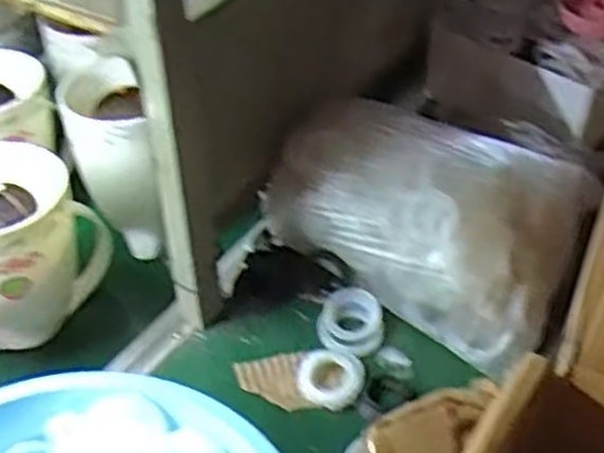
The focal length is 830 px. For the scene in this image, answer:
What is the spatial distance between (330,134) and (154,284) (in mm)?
286

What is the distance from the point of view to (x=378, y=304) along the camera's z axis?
0.913 meters

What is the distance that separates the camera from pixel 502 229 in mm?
851

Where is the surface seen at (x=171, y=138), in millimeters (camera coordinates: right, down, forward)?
(-118, -80, 750)

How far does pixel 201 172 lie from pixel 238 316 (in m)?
0.193

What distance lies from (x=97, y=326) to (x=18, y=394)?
0.948ft

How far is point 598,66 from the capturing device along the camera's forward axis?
107.7 cm

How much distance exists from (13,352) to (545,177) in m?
0.614

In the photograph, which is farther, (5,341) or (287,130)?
(287,130)

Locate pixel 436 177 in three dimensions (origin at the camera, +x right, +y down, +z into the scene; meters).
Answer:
(0.140, -0.051, 0.874)

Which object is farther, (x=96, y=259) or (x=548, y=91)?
(x=548, y=91)

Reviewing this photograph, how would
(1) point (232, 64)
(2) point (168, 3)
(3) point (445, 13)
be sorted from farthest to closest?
(3) point (445, 13) → (1) point (232, 64) → (2) point (168, 3)

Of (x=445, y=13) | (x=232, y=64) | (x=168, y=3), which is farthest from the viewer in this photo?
(x=445, y=13)

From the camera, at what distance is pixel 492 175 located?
88.7 cm

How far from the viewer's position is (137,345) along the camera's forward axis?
888 millimetres

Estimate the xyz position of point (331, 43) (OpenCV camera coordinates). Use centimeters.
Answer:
(3.6, -22.1, 101.0)

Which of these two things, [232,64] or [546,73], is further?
[546,73]

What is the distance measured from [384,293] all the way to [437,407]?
169 mm

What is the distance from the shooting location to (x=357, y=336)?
904 millimetres

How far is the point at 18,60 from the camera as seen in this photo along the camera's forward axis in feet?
3.428

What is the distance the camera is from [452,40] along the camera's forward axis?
1.175 metres

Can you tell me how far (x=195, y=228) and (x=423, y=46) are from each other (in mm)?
531

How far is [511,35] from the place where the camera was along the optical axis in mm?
1139
